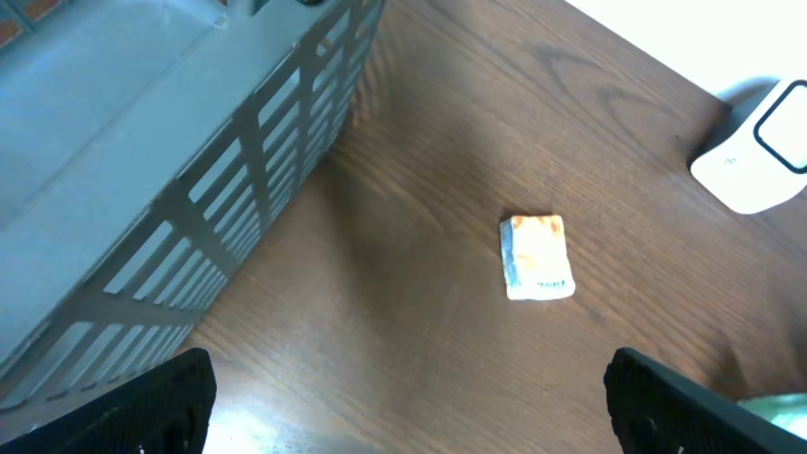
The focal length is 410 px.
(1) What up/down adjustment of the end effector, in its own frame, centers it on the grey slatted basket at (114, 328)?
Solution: Down by 0.028 m
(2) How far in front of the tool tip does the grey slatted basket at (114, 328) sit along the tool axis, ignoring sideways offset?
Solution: 0.049 m
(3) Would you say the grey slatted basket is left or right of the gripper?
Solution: Left
